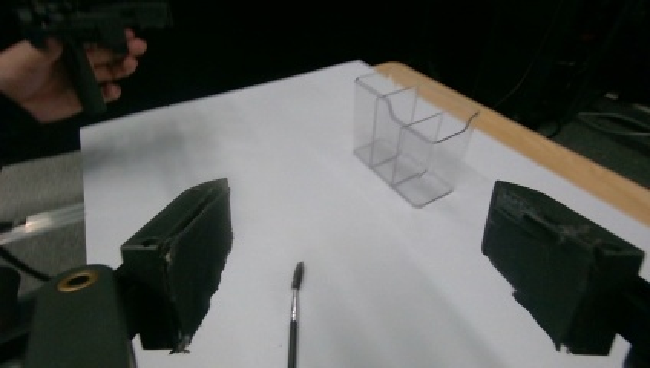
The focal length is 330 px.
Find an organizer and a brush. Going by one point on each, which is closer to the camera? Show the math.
Organizer: pixel (407, 138), depth ≈ 33.2 cm
Brush: pixel (293, 319), depth ≈ 26.7 cm
Depths: 26.7 < 33.2
Closer: brush
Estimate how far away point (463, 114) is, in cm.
33.1
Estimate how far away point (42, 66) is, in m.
0.302
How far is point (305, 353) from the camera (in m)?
0.250
